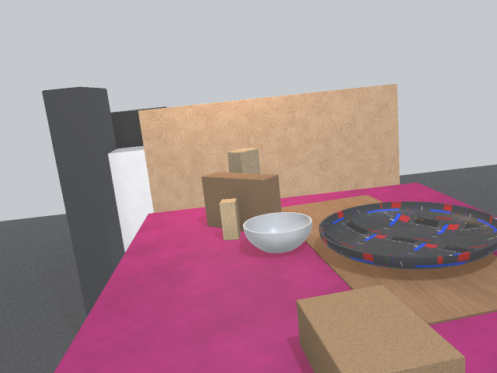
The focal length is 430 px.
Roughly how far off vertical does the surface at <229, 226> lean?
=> Roughly 0°
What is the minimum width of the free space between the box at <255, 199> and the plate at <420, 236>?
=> Roughly 0.10 m
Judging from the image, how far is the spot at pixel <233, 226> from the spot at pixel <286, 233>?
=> Roughly 0.14 m
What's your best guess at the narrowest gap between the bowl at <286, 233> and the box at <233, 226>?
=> Roughly 0.03 m
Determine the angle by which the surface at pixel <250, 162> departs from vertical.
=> Roughly 0°
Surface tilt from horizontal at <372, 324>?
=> Roughly 0°
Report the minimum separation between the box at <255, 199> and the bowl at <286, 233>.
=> Roughly 0.01 m
